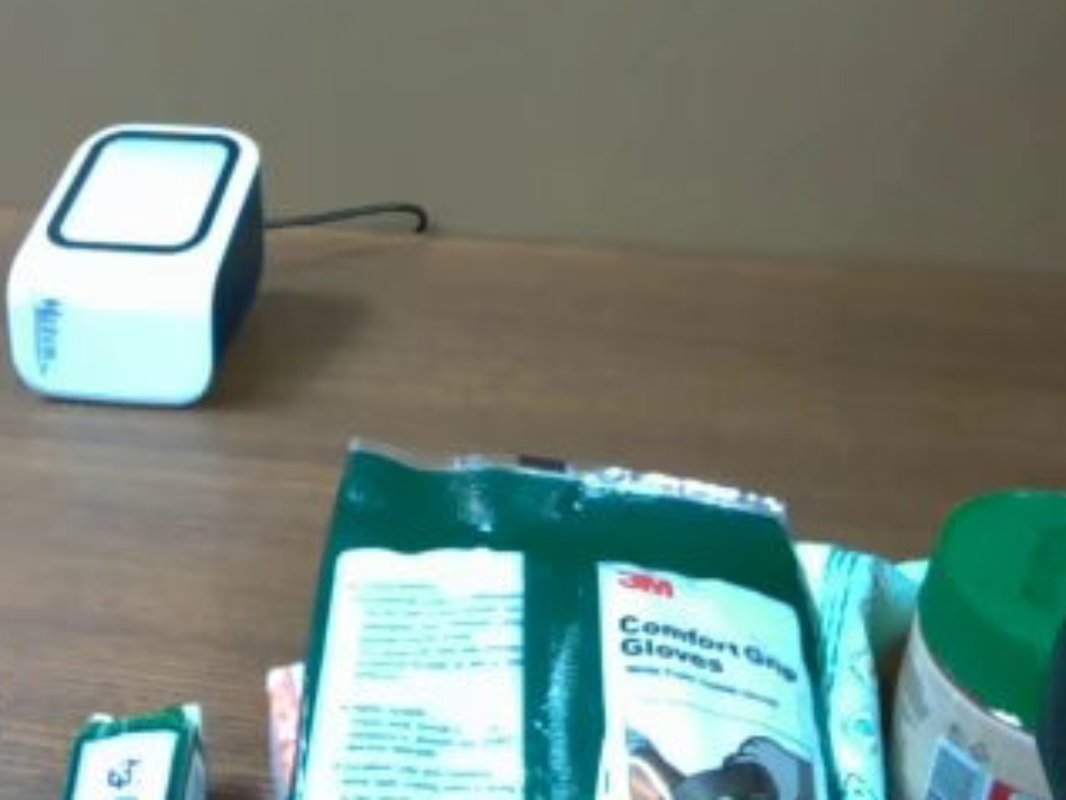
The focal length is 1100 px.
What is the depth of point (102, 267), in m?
0.454
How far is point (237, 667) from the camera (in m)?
0.336
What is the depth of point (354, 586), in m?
0.290
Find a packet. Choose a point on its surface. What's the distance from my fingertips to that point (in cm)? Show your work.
Where the fingertips would meet: at (512, 666), depth: about 9.5 cm
Packet: at (566, 721), depth: about 25.6 cm
Ahead = object depth - fingertip depth = 25.6 - 9.5 = 16.1 cm
Right of the fingertips: about 1.3 cm
Down from the fingertips: about 7.3 cm
Total distance = sqrt(ahead^2 + right^2 + down^2) = sqrt(16.1^2 + 1.3^2 + 7.3^2) = 17.7 cm
